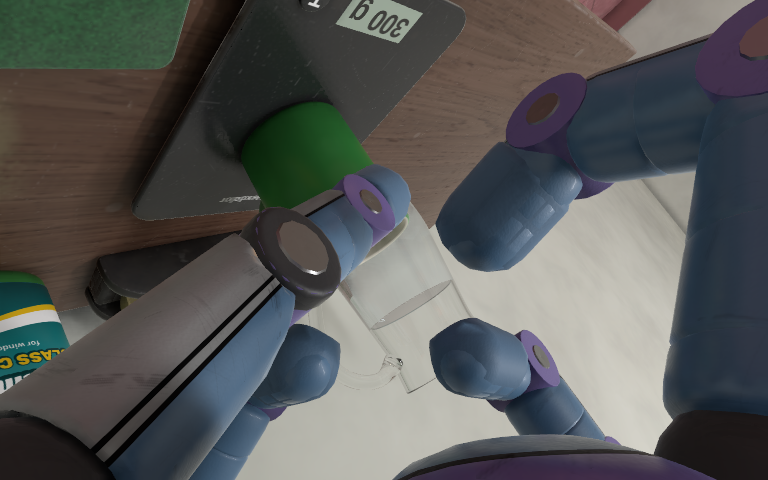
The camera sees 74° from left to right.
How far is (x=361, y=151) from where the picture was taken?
1.086 feet

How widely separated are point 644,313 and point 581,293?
13.26 inches

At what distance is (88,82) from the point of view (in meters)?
0.252

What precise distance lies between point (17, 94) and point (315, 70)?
15.1 cm

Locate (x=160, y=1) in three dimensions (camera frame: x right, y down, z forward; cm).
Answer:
(-8.6, -9.2, 19.8)

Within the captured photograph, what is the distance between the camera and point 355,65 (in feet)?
1.071

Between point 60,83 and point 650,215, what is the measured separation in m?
2.351

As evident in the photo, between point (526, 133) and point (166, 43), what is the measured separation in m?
0.174

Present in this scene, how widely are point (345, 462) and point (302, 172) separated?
36.9 centimetres

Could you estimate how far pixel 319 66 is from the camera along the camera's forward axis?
308 mm

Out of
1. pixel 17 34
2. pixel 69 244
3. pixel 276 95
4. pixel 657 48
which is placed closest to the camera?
pixel 17 34

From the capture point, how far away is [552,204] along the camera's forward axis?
0.107 m

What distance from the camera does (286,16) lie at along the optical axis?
0.259m

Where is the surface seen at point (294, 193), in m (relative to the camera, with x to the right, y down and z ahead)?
(-0.054, -0.028, 0.308)

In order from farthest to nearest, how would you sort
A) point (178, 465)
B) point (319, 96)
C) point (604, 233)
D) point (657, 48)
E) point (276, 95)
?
1. point (657, 48)
2. point (604, 233)
3. point (319, 96)
4. point (276, 95)
5. point (178, 465)

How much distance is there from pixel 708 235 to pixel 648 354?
1390 millimetres

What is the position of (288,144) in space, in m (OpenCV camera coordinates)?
(-0.059, -0.059, 0.314)

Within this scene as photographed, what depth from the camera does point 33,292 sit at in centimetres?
34.9

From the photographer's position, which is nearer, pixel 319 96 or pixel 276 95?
pixel 276 95

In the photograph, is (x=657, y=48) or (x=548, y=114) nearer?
(x=548, y=114)

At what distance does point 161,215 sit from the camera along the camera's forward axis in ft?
1.171

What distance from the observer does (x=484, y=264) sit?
0.112 metres
